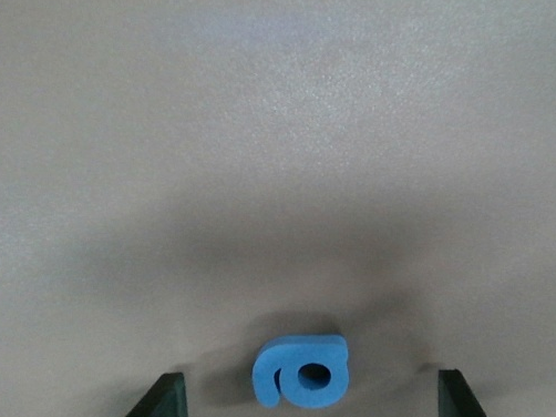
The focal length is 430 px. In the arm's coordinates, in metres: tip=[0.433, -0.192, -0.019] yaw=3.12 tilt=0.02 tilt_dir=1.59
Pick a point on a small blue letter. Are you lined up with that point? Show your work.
Small blue letter: at (299, 374)
Going straight down, the gripper lands at: (313, 378)
Offset right in the picture ≈ -0.004 m
Offset up in the picture ≈ 0.007 m
Picture right, in the arm's axes = (cos(yaw), sin(yaw)) = (cos(3.12), sin(3.12)) = (-1.000, 0.022)
Picture up, in the arm's axes = (-sin(yaw), cos(yaw)) = (-0.022, -1.000)
Move = offset right × picture right + offset up × picture up = -0.004 × (-1.000, 0.022) + 0.007 × (-0.022, -1.000) = (0.004, -0.007) m
Target = tip + move = (0.433, -0.192) + (0.004, -0.007) = (0.437, -0.199) m
Distance to move = √(0.004² + (-0.007)²) = 0.008 m
Lined up (within 0.02 m)? 0.008 < 0.02, so yes
